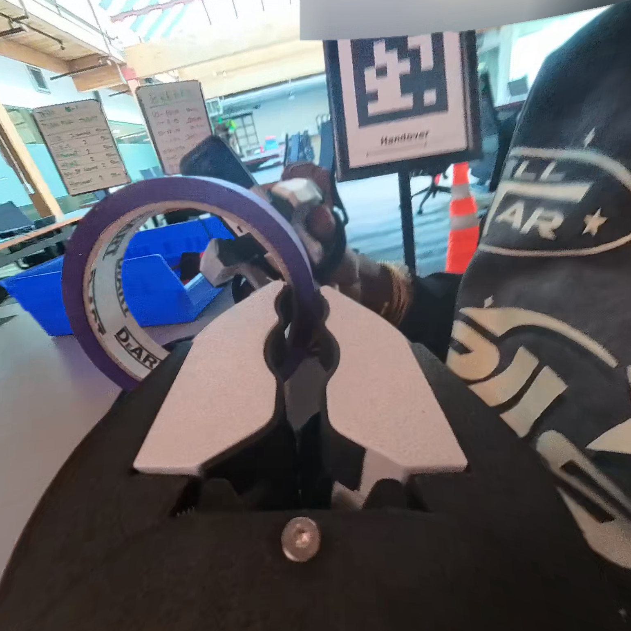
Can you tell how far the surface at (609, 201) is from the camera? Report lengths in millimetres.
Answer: 153 millimetres
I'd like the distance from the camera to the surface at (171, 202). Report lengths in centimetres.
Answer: 11.2 centimetres
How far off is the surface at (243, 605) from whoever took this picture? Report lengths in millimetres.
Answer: 43 millimetres
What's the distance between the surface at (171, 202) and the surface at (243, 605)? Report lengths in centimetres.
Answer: 11.1 centimetres
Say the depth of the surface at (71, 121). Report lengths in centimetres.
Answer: 125.6 centimetres
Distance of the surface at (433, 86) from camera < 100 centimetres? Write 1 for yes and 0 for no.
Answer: 1
